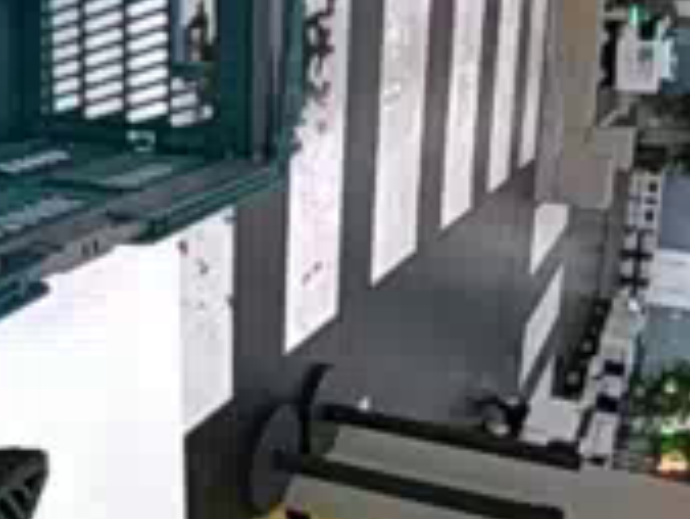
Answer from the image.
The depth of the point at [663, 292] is 14.3 m.
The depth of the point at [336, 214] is 3.0 m.
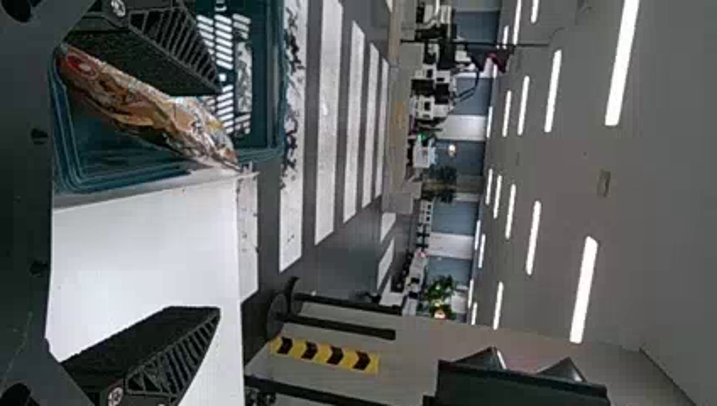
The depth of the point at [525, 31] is 8.6 m.
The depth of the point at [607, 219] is 3.5 m.
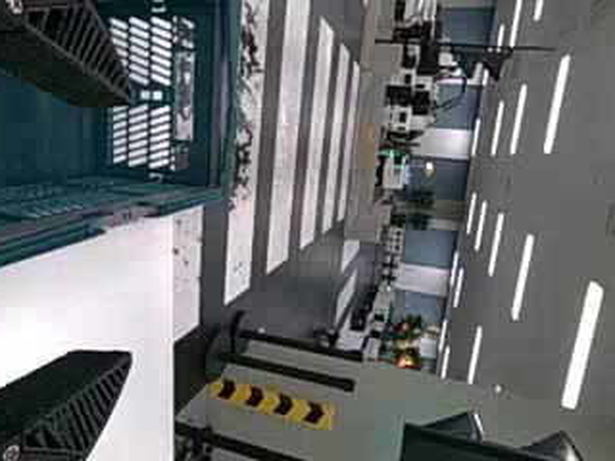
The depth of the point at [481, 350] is 8.1 m.
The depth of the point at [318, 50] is 3.8 m.
